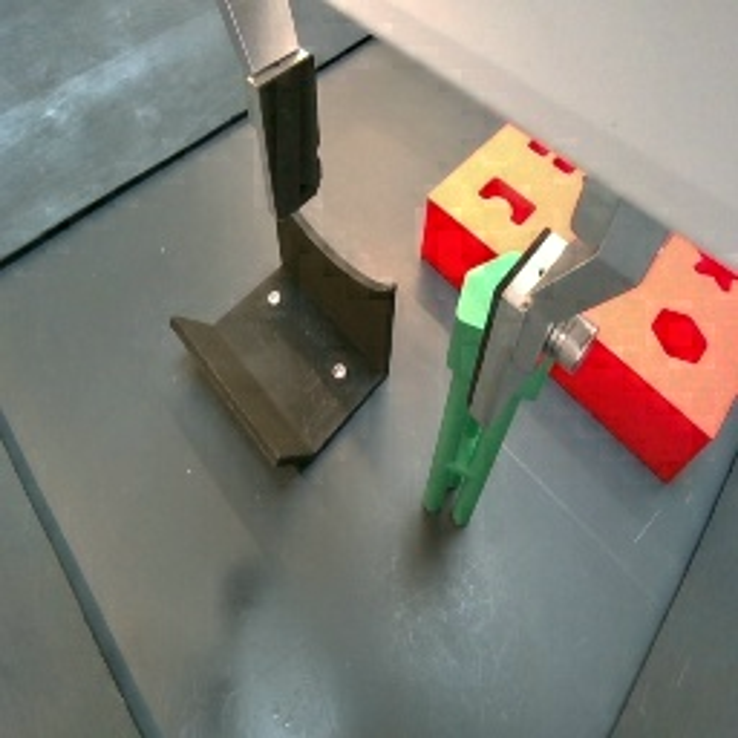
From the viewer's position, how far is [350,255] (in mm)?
397

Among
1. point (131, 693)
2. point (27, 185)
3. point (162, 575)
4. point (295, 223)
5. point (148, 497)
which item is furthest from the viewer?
point (27, 185)

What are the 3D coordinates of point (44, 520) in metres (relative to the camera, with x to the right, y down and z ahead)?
(-0.205, 0.074, 0.289)

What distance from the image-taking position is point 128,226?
40.9 cm

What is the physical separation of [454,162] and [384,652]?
35.3 cm

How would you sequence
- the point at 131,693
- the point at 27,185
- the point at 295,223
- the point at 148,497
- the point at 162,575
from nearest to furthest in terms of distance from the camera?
the point at 131,693, the point at 162,575, the point at 148,497, the point at 295,223, the point at 27,185

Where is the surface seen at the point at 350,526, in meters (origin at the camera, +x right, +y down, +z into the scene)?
(-0.007, 0.076, 0.290)

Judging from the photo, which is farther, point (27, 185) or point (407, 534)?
point (27, 185)

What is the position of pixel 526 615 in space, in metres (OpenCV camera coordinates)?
(0.099, 0.111, 0.267)

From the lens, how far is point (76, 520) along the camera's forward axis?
0.947 feet

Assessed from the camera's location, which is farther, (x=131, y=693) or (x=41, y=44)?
(x=41, y=44)

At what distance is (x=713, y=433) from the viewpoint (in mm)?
267

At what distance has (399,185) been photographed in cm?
43.9

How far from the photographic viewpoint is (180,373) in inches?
13.36

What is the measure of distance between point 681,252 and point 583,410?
0.118 m

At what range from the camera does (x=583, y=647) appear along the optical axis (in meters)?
0.260

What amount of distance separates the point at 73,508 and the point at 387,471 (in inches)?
8.18

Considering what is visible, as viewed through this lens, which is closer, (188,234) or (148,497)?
(148,497)

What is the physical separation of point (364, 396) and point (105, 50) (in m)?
0.354

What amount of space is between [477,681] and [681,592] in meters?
0.130

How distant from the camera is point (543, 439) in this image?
319 millimetres

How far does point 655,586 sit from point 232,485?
273 millimetres

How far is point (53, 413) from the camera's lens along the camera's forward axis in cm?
32.2
